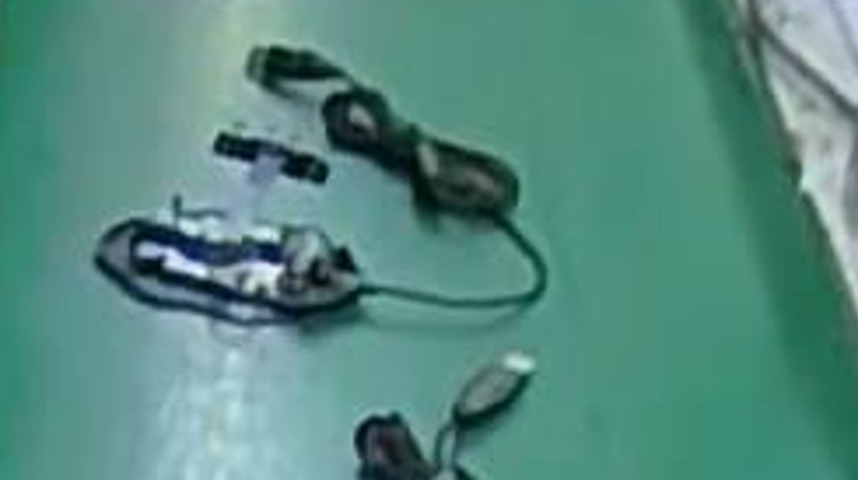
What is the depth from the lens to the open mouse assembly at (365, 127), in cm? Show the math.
Edges: (94, 259), (546, 259)
Real size parallel to the image plane ~ 21.0 cm
Apparent size = 546 - 94 = 452 px
Focal length ~ 2230 px
Depth = focal length * real size / apparent size = 2230 * 21.0 / 452 = 103.6 cm
